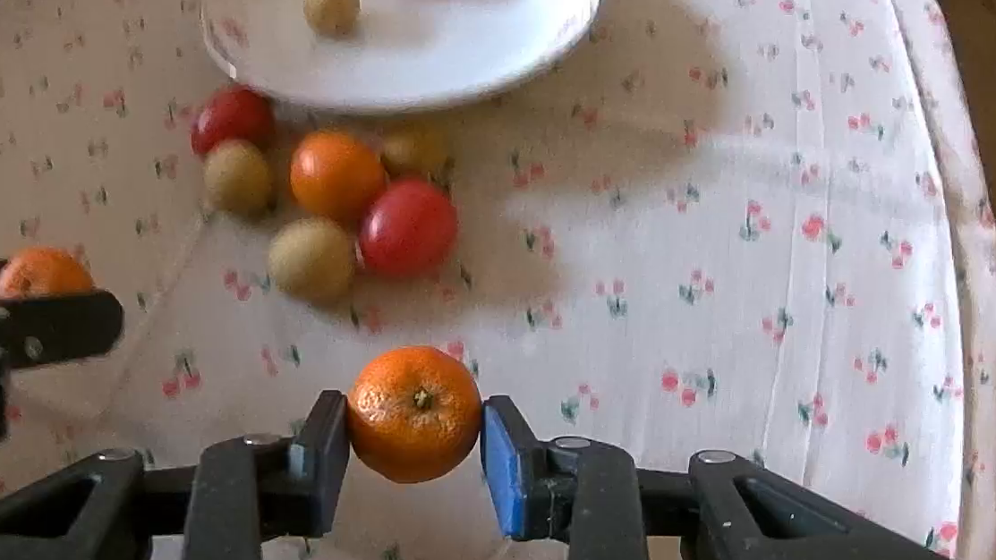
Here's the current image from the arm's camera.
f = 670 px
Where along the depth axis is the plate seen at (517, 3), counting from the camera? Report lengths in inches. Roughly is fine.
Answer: 12 in, roughly.
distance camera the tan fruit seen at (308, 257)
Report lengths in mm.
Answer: 221 mm or so.
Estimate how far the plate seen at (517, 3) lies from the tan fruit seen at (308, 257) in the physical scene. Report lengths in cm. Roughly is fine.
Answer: Close to 17 cm.
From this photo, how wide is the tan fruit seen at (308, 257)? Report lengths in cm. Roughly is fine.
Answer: About 3 cm, judging by the image.
